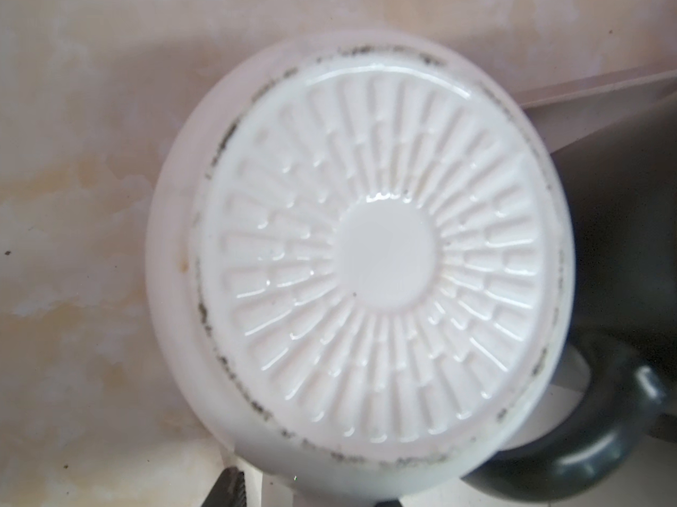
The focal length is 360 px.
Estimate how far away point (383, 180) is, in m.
0.069
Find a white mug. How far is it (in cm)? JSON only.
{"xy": [360, 246], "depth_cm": 6.8}
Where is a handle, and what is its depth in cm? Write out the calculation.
Location: (543, 471)
Endpoints: (521, 500), (633, 349)
Span in pixels = √((633 − 521)² + (500 − 349)²) = 188 px
True span ≈ 4.2 cm
Depth = focal length × true span ÷ span in pixels = 360 × 4.2 ÷ 188 = 8.0 cm
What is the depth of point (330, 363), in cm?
6.6
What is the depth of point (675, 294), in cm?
6.9
